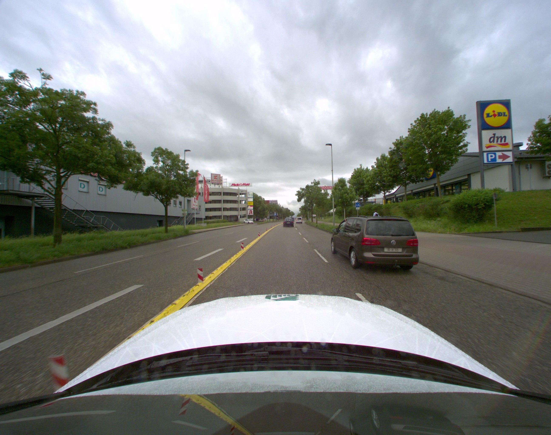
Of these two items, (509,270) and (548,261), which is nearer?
(509,270)

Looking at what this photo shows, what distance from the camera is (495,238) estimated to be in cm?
1111

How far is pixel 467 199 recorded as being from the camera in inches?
583

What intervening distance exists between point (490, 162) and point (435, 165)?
5700 mm

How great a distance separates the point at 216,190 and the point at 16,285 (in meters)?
73.3

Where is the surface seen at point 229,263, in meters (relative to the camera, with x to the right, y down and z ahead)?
(-1.67, 1.57, 6.86)

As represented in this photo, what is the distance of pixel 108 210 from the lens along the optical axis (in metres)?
30.0

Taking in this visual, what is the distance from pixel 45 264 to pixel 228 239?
962cm

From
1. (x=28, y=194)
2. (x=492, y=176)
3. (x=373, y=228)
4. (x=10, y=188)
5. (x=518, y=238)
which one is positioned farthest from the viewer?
(x=492, y=176)

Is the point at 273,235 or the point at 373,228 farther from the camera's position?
the point at 273,235

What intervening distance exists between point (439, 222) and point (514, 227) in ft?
14.3

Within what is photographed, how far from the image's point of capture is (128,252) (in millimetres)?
10904

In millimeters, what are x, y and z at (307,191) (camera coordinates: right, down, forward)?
(6519, -5730, 47309)

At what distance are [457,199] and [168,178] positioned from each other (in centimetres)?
2455

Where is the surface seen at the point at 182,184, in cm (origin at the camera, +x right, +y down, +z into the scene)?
(-979, -322, 2088)

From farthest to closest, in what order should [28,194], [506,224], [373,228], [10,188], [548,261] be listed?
1. [10,188]
2. [28,194]
3. [506,224]
4. [548,261]
5. [373,228]

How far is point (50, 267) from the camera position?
7.87 meters

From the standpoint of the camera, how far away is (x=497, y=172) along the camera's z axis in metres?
23.3

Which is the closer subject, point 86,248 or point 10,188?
point 86,248

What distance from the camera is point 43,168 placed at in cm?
1088

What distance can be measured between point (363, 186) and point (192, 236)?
38558mm

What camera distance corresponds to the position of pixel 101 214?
2895 cm

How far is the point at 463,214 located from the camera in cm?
1634
